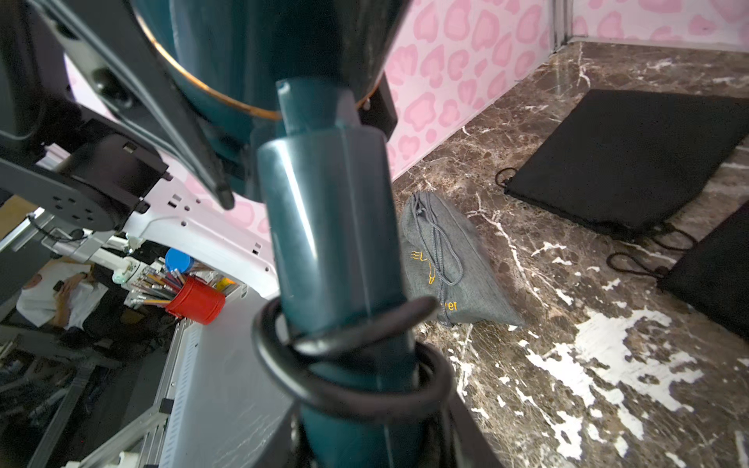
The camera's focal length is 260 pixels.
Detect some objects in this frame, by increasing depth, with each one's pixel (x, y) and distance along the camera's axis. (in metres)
1. gray drawstring pouch: [444, 257], 0.351 m
2. black drawstring bag: [621, 163], 0.375 m
3. blue round lid: [175, 259], 0.653 m
4. red plastic cup: [197, 301], 0.684 m

